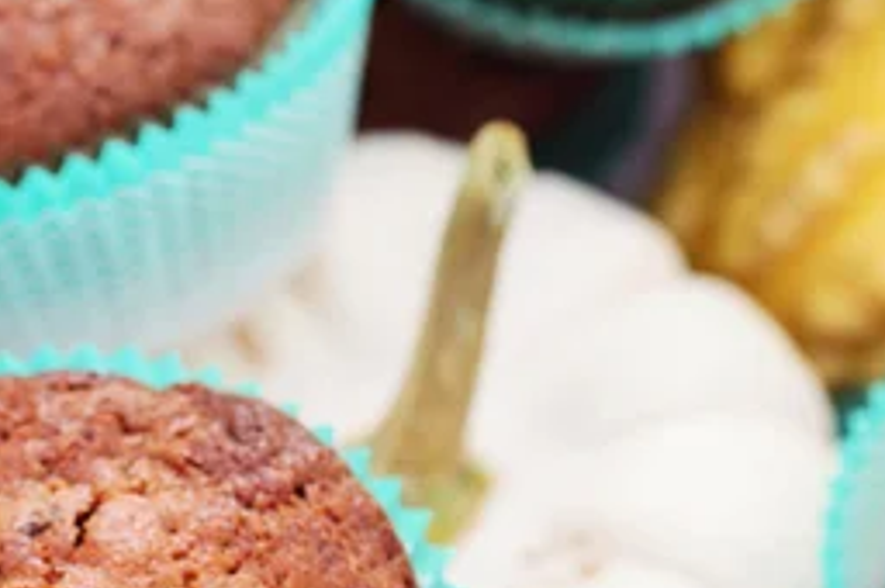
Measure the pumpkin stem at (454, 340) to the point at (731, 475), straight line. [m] 0.037m
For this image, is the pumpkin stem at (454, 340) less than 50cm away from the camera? yep
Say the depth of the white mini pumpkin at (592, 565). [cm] 35.2cm
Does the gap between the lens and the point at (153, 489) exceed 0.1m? yep
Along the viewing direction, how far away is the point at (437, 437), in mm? 344mm
